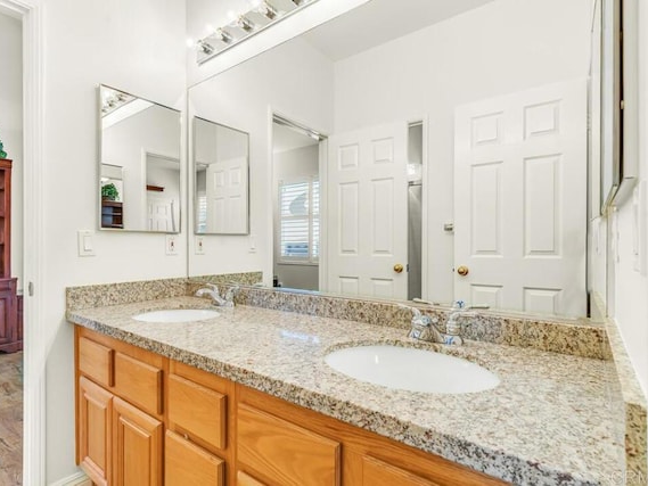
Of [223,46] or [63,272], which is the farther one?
[223,46]

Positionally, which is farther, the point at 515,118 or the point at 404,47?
the point at 404,47

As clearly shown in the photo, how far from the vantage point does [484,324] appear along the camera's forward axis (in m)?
1.14

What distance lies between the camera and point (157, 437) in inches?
45.3

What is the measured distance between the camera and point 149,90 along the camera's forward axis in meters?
1.93

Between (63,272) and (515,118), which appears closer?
(515,118)

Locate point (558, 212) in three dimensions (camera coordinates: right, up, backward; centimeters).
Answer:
(66, 9, -107)

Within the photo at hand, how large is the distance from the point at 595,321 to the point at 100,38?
2.25 metres

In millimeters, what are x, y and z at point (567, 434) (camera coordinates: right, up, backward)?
(377, -297, -588)

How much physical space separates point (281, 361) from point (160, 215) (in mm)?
1385

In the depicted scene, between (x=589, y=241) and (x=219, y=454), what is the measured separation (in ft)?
3.78

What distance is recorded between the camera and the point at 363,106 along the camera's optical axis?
1.42 m

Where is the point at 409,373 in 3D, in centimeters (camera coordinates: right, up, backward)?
(24, -37, -105)

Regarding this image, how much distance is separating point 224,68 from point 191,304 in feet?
4.10

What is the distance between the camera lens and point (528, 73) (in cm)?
110

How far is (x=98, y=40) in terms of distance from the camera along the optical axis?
1.71 metres

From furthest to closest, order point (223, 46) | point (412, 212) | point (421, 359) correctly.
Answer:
point (223, 46) → point (412, 212) → point (421, 359)

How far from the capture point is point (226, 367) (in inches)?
36.1

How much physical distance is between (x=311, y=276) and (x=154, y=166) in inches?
43.1

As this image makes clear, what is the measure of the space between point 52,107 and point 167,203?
661 mm

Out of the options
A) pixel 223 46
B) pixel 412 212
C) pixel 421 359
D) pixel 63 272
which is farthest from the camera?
pixel 223 46

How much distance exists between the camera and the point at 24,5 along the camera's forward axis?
4.85 ft

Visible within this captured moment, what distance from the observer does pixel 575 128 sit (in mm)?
1042
